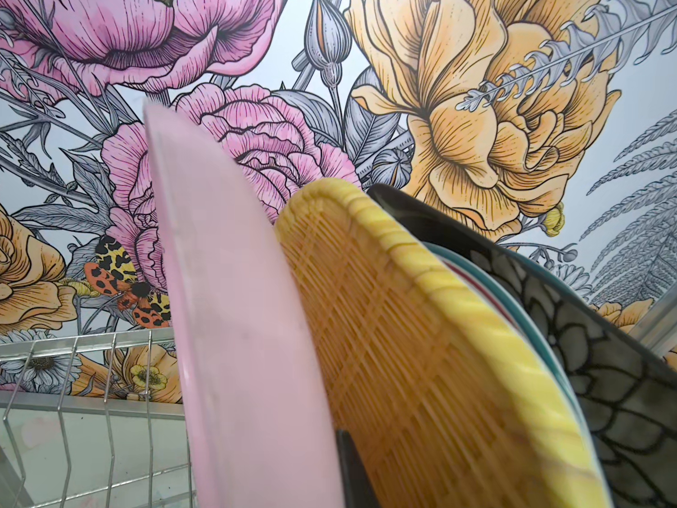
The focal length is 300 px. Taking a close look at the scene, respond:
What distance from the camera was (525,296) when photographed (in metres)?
0.127

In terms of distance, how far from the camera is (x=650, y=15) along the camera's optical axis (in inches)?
14.27

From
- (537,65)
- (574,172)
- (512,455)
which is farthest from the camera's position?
(574,172)

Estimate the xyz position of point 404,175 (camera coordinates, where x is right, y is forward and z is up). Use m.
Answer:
(0.082, 0.399, 0.091)

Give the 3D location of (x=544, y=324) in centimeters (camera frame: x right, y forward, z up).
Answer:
(7.9, 12.3, -2.6)

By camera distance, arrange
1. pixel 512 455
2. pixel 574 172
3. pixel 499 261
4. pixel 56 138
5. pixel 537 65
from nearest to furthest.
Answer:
pixel 512 455
pixel 499 261
pixel 56 138
pixel 537 65
pixel 574 172

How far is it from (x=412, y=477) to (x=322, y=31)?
358 mm

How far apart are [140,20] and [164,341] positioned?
0.287 m

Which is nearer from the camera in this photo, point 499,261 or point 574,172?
point 499,261

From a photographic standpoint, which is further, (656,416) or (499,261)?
(499,261)

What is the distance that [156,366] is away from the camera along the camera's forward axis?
0.482 m

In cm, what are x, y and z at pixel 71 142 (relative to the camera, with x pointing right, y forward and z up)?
(-29.9, 32.1, 11.7)

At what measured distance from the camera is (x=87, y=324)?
0.424m

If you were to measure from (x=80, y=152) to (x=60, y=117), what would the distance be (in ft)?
0.114

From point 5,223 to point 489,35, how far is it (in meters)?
0.597

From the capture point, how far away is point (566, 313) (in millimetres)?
112

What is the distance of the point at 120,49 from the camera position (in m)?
0.296

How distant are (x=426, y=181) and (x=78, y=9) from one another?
399 mm

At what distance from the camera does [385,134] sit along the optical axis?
0.373 metres

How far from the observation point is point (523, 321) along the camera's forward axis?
11.7 cm

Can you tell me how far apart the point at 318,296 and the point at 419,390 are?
0.255 ft

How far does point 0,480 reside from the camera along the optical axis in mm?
192

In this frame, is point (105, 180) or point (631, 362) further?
point (105, 180)
